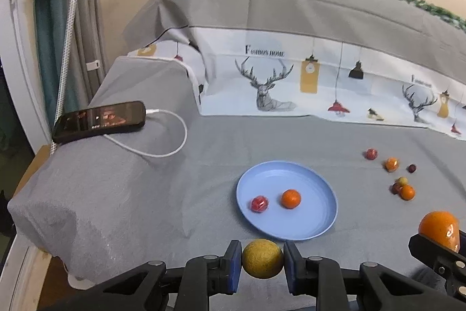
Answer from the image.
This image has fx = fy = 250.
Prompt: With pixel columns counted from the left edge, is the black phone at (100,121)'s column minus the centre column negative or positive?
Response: Negative.

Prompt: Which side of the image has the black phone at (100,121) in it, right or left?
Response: Left.

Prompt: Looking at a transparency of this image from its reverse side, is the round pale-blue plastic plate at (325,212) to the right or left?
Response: Left.

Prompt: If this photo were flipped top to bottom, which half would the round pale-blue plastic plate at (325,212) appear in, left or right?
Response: Right.

